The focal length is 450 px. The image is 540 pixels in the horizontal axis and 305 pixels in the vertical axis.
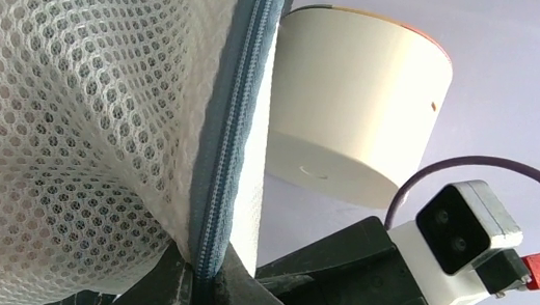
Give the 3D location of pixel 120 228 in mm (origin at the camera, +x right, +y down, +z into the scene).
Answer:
(-47, 24, 136)

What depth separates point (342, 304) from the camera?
252 millimetres

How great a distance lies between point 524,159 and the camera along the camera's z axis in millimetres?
750

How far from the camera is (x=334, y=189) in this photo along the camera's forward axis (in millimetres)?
632

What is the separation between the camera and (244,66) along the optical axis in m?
0.103

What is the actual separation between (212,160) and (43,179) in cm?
6.4

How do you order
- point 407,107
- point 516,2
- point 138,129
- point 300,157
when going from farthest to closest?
1. point 516,2
2. point 300,157
3. point 407,107
4. point 138,129

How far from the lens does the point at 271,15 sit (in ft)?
0.356

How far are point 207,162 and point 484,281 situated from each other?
21.1 cm

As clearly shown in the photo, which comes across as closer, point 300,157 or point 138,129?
point 138,129

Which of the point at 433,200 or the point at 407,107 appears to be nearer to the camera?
the point at 433,200

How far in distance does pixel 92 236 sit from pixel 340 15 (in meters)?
0.465

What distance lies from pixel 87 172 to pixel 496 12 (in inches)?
30.45

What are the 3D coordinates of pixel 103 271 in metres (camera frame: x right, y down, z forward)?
(-0.055, 0.039, 0.140)

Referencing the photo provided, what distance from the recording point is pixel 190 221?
104 mm

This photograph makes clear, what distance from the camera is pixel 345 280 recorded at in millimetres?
253

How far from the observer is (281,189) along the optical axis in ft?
2.662

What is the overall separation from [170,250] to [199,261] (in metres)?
0.013

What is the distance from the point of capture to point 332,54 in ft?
1.734

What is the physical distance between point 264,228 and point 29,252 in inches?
27.39

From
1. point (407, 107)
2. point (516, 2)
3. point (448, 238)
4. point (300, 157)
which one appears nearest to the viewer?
point (448, 238)

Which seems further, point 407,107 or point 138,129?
point 407,107

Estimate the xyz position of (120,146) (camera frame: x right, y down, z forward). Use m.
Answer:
(-0.040, -0.002, 0.117)
